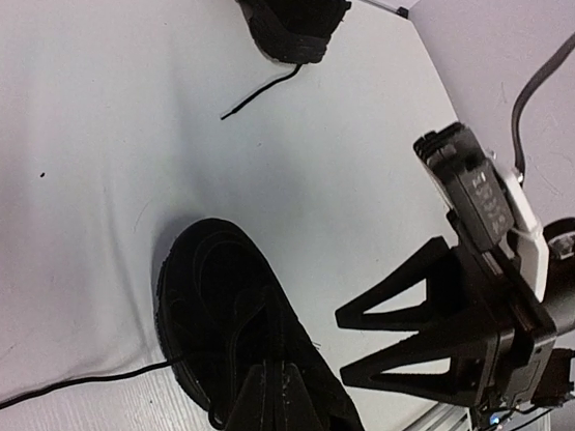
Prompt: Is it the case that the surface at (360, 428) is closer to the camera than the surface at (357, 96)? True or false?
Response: true

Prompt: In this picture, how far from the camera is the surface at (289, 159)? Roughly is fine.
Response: 395 mm

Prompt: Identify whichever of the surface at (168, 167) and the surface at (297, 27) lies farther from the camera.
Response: the surface at (297, 27)

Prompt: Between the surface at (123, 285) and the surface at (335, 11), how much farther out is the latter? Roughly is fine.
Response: 100 mm

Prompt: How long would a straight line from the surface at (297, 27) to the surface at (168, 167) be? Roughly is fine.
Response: 228 mm

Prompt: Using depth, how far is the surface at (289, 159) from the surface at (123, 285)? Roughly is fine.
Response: 224 mm

